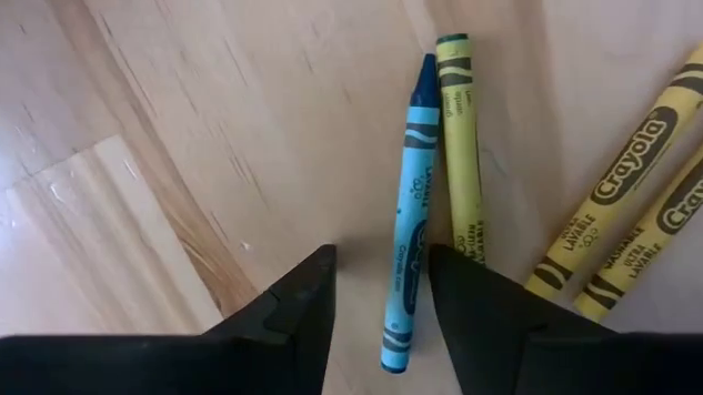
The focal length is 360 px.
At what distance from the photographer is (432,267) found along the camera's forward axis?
10.3cm

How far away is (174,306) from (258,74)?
0.255ft

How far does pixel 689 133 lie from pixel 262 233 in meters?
0.121

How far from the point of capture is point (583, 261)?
106mm

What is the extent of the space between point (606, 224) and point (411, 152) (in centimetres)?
5.8

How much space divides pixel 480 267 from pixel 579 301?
45 millimetres

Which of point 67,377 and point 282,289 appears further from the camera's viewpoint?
point 282,289

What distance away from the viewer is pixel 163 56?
3.91 inches

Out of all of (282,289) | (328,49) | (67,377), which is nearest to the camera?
(67,377)

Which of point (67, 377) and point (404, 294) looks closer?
point (67, 377)

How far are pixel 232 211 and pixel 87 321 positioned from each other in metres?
0.064

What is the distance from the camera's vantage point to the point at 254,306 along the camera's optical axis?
0.218 feet

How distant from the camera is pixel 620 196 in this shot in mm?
97

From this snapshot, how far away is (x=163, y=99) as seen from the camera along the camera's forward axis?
10.2 centimetres

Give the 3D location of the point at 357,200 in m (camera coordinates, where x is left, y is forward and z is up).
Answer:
(-0.002, 0.106, -0.001)

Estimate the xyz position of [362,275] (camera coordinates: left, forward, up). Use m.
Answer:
(-0.003, 0.111, -0.024)

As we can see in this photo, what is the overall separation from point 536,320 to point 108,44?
0.124 m

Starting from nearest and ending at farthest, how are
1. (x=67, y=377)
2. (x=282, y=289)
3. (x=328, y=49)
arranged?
(x=67, y=377)
(x=282, y=289)
(x=328, y=49)

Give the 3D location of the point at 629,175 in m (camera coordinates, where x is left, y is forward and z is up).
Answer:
(-0.076, 0.096, 0.006)

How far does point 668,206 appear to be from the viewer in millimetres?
97

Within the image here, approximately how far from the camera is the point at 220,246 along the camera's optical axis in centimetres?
11.1

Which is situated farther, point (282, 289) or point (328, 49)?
point (328, 49)

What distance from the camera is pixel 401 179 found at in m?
0.100
